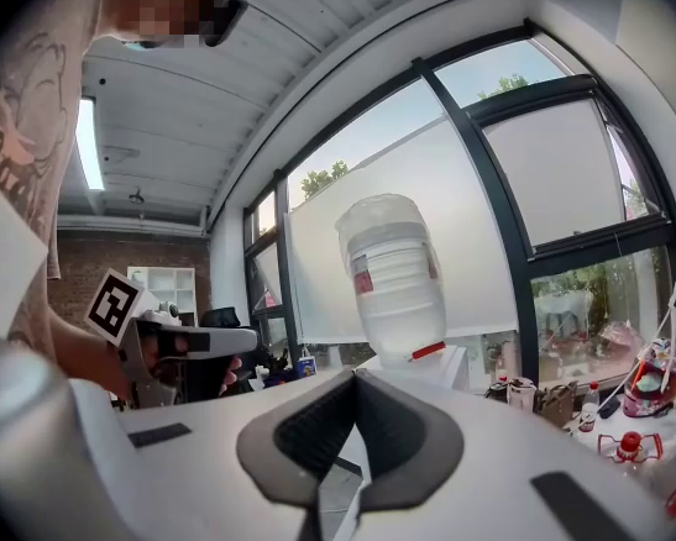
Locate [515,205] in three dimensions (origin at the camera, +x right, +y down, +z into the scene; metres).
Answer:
(0.741, -0.285, 0.570)

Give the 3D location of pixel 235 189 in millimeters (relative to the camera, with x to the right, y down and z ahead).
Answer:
(-1281, -1004, 2104)

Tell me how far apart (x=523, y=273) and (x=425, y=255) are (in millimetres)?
527

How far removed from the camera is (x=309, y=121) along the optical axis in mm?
1370

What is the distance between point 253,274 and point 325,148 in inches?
66.76

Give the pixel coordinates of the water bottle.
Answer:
(389, 280)

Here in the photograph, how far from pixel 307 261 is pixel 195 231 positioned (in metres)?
2.28

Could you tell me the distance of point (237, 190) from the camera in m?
2.11

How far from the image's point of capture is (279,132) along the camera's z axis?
4.705ft

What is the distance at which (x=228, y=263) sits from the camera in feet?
7.32

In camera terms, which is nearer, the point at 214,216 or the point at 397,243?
the point at 397,243

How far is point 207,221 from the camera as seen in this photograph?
272.3 cm

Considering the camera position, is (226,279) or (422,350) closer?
(422,350)

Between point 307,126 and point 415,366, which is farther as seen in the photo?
point 307,126

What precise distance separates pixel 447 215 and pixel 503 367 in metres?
0.90

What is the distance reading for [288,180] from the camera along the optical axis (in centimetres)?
190.2

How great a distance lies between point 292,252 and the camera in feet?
5.81

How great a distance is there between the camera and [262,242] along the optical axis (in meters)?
2.09
